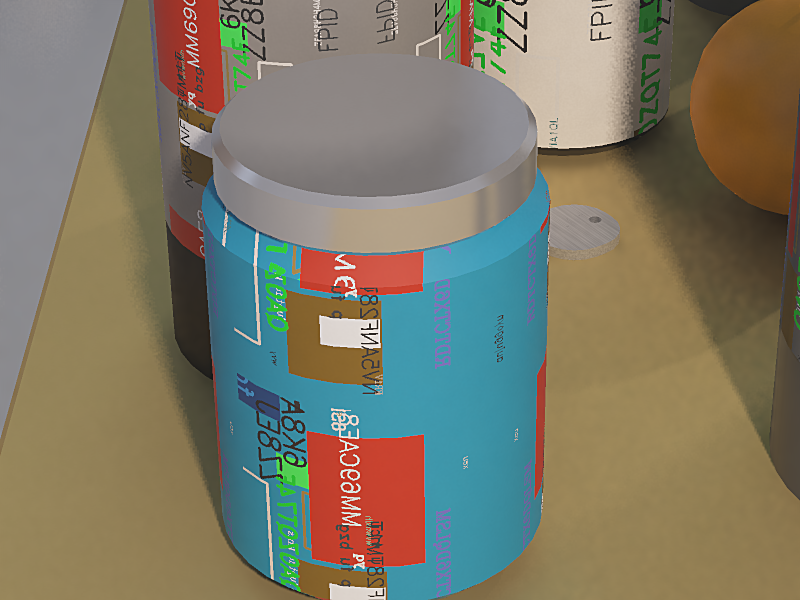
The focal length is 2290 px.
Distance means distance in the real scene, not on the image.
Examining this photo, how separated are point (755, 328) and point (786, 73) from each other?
7.8 cm

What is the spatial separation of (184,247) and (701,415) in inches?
5.90

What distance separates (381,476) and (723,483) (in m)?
0.114

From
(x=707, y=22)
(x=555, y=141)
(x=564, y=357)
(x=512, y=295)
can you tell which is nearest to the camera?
(x=512, y=295)

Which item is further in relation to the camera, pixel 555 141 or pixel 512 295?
pixel 555 141

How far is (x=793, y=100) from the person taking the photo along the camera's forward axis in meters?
0.679

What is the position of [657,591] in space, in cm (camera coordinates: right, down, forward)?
(6.4, 7.2, 56.5)

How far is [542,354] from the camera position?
1.806 feet

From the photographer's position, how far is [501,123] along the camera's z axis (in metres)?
0.528

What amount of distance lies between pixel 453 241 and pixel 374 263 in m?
0.018

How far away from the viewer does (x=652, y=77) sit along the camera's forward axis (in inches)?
29.61

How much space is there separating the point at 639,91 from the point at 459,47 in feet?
0.516

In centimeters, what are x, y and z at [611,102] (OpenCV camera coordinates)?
(6.9, -6.4, 74.5)

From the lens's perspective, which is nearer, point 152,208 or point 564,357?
point 564,357

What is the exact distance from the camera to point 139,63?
2.692ft

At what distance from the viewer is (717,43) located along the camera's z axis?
70.3 centimetres

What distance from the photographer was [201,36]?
0.587 m

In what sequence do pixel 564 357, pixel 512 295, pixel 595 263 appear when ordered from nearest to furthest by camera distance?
pixel 512 295 < pixel 564 357 < pixel 595 263

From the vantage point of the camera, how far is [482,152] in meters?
0.516

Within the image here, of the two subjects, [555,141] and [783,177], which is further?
[555,141]

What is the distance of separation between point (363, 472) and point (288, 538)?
31mm

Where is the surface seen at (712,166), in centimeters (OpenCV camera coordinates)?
(9.7, -4.1, 71.0)

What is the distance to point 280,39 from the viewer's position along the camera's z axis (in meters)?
0.578
